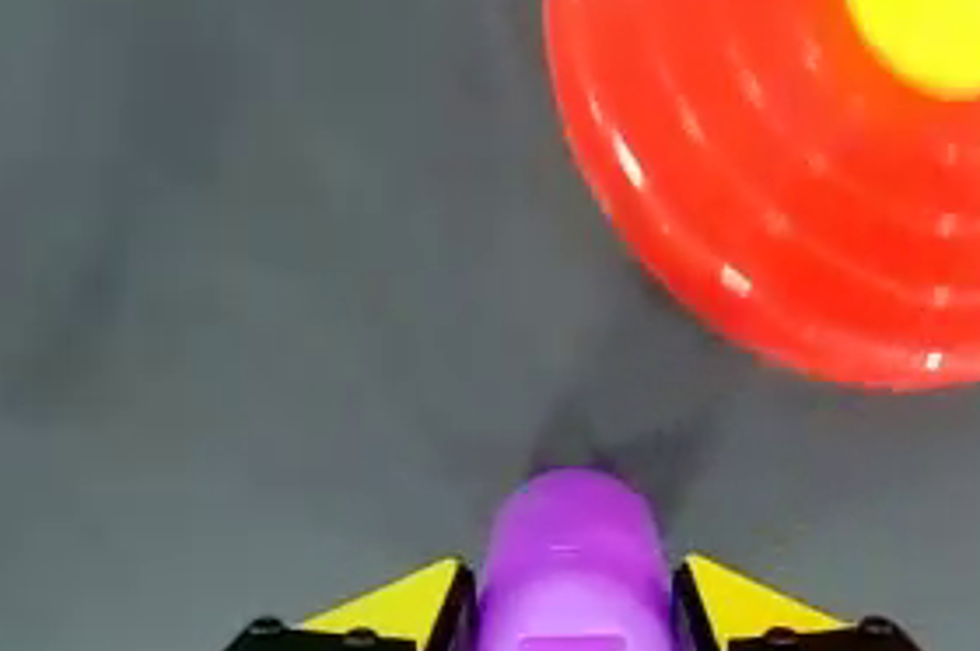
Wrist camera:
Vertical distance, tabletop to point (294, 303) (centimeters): 0.0
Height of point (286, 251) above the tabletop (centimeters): 0.0
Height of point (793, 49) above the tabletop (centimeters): 2.5
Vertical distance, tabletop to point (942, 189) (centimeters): 2.5
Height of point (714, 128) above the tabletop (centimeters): 2.4
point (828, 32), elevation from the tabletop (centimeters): 2.5
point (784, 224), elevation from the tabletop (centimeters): 2.5
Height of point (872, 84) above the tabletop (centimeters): 2.5
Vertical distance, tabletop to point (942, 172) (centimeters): 2.5
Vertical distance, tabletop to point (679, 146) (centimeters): 2.4
